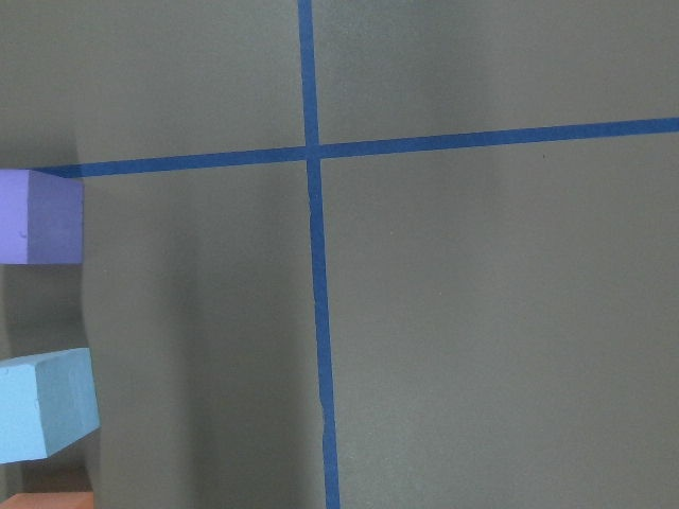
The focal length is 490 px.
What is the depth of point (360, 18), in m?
0.36
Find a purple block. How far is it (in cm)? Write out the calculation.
Location: (41, 217)
Edge pixels: (41, 172), (41, 264)
Size in the image = 264 − 172 = 92 px
Physical size ≈ 6.1 cm
Distance from the camera = focal length × physical size / size in the image = 490 × 6.1 / 92 = 32.5 cm
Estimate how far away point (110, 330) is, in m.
0.36
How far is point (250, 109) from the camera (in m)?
0.36
